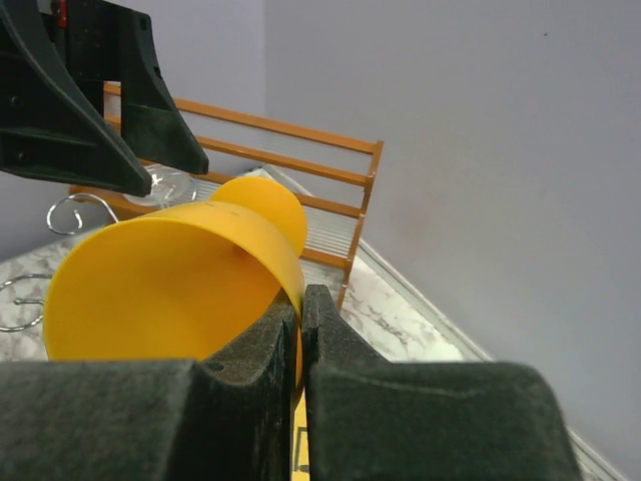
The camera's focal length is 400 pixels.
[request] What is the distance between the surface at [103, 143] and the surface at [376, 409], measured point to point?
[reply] 23.5 centimetres
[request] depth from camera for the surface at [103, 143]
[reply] 21.8 centimetres
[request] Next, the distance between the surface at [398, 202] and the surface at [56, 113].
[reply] 61.7 centimetres
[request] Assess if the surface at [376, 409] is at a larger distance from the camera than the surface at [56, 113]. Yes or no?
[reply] no
